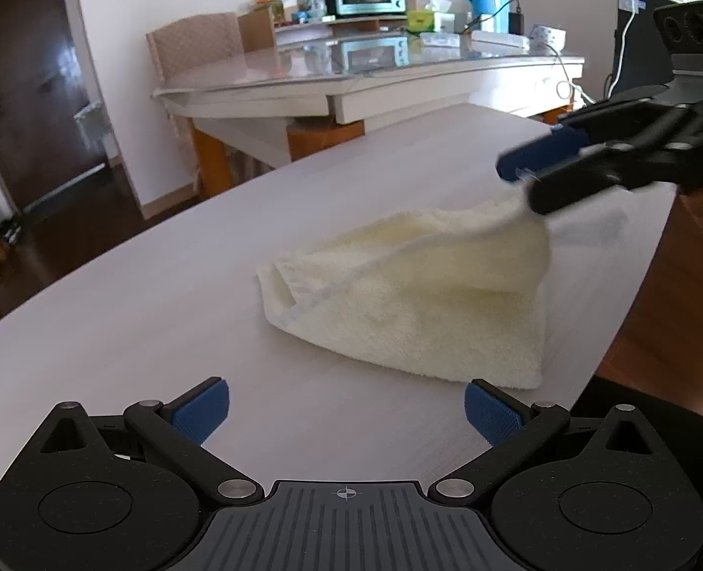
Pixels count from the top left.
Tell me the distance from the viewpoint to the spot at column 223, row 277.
28.0 cm
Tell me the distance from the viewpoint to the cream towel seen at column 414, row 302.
23.7 cm
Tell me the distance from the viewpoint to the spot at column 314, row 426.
18.0 cm
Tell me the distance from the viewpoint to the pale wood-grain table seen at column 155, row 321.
24.8 cm
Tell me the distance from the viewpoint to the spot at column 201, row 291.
27.0 cm
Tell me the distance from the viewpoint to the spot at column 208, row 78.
59.1 cm
